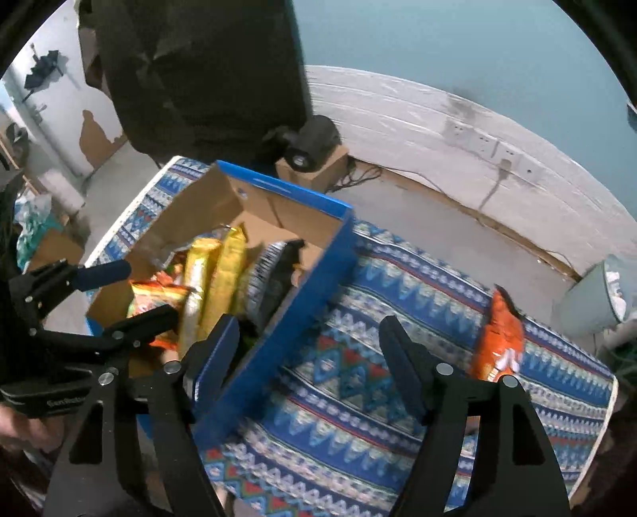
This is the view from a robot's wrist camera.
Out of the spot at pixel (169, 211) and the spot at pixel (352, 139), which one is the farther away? spot at pixel (352, 139)
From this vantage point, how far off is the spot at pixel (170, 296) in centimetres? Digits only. 25.3
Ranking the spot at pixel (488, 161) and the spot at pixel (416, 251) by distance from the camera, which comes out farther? spot at pixel (488, 161)
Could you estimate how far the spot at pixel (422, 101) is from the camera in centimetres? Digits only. 56.1
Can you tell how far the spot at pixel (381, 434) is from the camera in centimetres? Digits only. 22.1
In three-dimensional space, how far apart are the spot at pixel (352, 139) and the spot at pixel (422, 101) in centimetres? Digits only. 34.0
